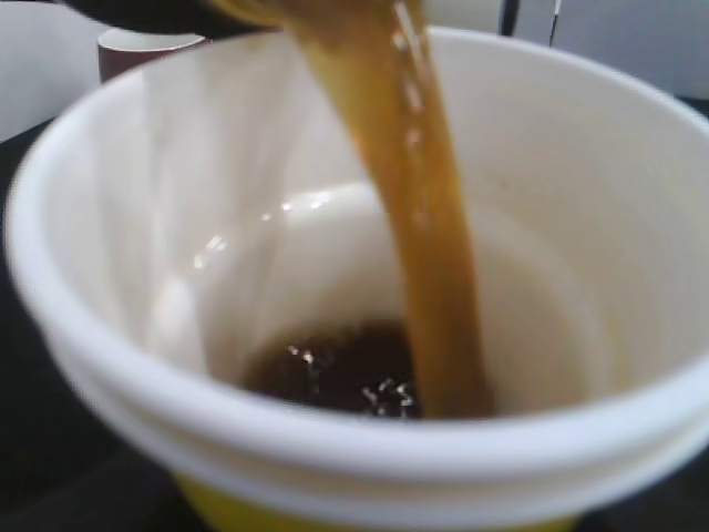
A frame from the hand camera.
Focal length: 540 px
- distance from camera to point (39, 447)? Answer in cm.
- 22.0cm
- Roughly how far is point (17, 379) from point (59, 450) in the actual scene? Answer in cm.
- 4.9cm
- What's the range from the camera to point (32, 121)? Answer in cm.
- 45.9cm
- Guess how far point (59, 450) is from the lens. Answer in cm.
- 21.8cm
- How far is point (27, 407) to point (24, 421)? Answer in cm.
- 0.7cm
